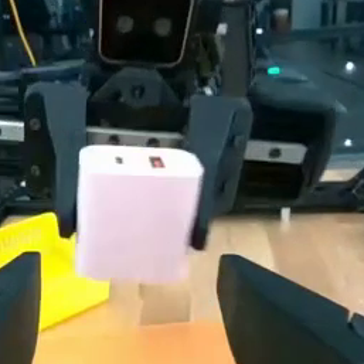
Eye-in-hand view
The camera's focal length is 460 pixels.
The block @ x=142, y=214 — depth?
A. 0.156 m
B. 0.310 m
A.

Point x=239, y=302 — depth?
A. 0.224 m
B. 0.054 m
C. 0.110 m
C.

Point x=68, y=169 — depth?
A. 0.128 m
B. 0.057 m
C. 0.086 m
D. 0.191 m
D.

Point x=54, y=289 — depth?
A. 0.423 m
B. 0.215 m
A.

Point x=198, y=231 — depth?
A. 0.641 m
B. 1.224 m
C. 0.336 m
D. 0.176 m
D.

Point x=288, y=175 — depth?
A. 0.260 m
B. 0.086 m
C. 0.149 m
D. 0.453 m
A.

